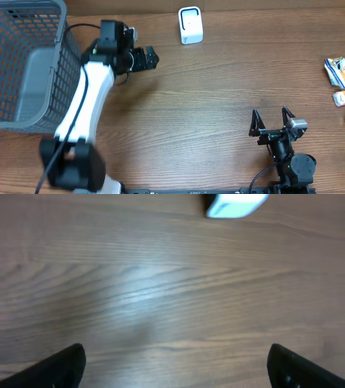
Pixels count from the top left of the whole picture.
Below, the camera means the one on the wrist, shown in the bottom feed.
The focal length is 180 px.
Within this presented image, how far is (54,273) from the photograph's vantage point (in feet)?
0.751

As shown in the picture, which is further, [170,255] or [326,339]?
[326,339]

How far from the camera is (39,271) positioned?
223 mm

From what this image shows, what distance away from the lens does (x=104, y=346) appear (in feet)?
0.801

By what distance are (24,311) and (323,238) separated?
0.603 metres

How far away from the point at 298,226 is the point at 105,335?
456mm

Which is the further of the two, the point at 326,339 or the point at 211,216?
the point at 326,339

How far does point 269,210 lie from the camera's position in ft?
1.191

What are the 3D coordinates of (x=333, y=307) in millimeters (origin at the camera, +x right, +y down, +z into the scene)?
(385, 37, 415)

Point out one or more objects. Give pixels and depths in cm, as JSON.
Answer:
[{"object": "blurred white box", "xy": [234, 205], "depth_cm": 27.9}]

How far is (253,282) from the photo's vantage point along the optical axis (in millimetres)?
338

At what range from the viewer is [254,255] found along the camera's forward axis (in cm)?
34.2

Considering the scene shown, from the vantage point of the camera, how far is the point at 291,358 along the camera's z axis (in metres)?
0.076

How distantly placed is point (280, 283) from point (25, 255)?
0.434 meters

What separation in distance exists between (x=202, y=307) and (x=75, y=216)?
23.5 cm

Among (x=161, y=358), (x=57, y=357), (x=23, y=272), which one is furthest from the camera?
(x=161, y=358)

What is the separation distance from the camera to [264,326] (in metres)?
0.340

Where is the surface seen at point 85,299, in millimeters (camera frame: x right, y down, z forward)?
(-120, 11, 239)
